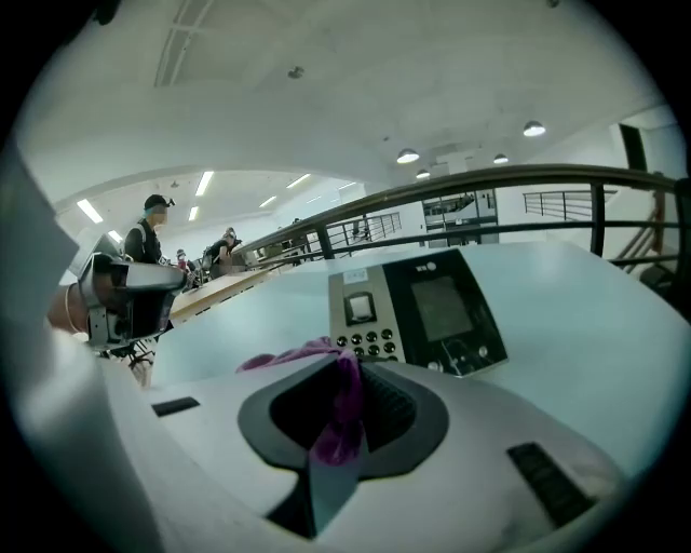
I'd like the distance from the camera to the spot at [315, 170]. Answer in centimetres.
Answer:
289.4 centimetres
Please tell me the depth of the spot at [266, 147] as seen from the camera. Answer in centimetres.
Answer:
195.9 centimetres
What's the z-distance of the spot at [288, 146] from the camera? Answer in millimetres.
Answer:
2228 millimetres
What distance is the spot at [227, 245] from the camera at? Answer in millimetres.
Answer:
2040 millimetres
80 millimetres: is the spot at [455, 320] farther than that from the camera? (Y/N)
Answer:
Y
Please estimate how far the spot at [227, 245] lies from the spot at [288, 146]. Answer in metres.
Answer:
1.891 metres
